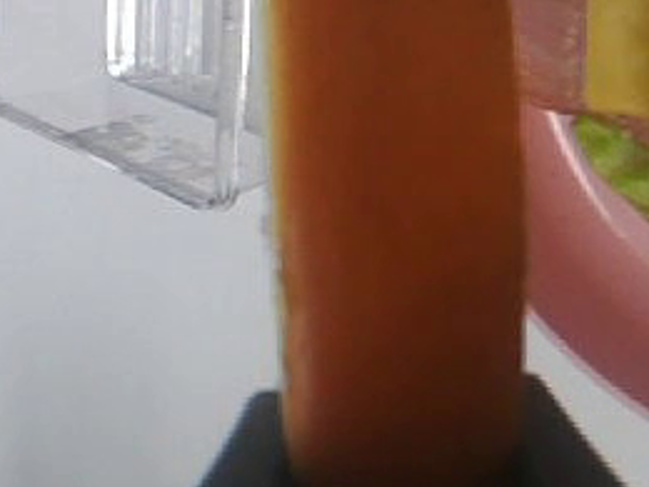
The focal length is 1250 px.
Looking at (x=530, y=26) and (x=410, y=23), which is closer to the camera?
(x=410, y=23)

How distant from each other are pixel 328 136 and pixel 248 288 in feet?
1.163

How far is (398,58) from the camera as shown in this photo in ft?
0.287

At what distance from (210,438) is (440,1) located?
39.9 cm

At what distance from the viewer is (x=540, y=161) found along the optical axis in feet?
1.055

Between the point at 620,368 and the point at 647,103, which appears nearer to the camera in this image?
the point at 647,103

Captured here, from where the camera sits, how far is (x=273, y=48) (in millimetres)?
89

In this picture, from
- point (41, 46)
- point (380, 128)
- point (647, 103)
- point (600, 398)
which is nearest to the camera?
point (380, 128)

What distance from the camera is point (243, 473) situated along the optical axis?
0.328ft

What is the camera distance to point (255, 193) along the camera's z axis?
0.427 meters

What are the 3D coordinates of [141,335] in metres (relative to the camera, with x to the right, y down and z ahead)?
(-0.071, 0.035, 0.492)

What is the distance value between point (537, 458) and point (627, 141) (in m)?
0.195

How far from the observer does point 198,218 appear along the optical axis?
0.453 m

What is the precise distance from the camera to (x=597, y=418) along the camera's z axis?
1.124ft

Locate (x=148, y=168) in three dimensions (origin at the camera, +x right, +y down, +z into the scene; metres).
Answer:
(-0.054, -0.023, 0.386)

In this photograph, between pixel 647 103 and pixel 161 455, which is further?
pixel 161 455

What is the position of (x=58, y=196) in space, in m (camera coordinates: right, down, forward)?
(-0.108, -0.020, 0.513)

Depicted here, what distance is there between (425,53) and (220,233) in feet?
1.182

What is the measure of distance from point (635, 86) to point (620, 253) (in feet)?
0.194

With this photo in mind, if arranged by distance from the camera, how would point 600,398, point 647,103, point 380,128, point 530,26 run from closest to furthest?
1. point 380,128
2. point 647,103
3. point 530,26
4. point 600,398

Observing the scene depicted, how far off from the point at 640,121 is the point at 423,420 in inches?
7.86

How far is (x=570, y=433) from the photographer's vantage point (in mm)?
106

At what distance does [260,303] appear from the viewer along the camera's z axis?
1.436 feet
